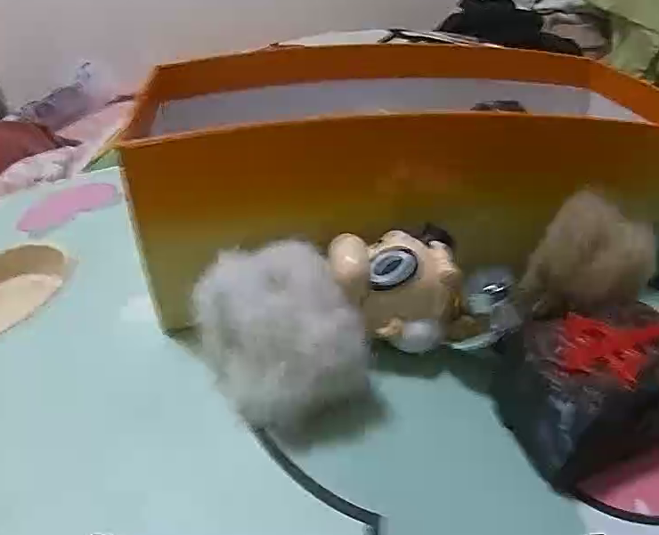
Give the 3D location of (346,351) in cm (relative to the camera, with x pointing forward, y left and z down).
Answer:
(16.1, -0.5, 2.5)

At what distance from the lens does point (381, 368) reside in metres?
0.186

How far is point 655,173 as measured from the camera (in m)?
0.204

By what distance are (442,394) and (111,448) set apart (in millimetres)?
111

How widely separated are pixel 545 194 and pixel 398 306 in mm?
79

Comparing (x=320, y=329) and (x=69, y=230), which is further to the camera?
(x=69, y=230)

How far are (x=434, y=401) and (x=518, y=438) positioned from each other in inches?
1.24

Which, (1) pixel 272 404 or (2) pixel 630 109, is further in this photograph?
(2) pixel 630 109

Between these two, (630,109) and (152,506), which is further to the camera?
(630,109)

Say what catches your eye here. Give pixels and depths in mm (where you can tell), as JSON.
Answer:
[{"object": "grey fluffy ball", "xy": [286, 336], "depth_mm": 157}, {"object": "tan fluffy ball", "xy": [593, 247]}, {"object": "mint-green table", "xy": [170, 506], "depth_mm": 142}, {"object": "orange box", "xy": [428, 184], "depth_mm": 188}]

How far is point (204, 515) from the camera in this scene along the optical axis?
13.9 centimetres

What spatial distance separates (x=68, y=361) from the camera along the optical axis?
7.82 inches

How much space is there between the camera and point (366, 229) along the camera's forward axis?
0.192 m

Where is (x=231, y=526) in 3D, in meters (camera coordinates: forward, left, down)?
(0.135, 0.028, 0.070)

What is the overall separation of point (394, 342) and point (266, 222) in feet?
0.193

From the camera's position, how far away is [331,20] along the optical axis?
1361 millimetres

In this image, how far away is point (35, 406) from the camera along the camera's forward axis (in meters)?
0.179

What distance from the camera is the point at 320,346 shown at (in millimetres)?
158
